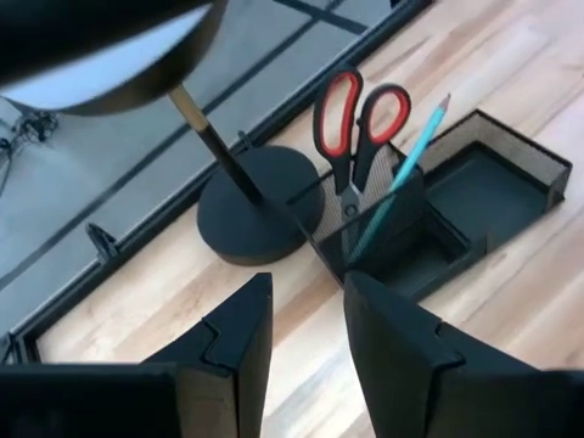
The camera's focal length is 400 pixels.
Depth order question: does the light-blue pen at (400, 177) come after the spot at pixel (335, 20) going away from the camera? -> no
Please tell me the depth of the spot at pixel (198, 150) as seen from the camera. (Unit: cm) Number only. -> 200.3
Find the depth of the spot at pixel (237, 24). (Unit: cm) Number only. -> 256.3
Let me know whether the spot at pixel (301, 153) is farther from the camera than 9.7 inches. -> yes
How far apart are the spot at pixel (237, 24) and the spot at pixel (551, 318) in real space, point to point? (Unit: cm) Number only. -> 267.8
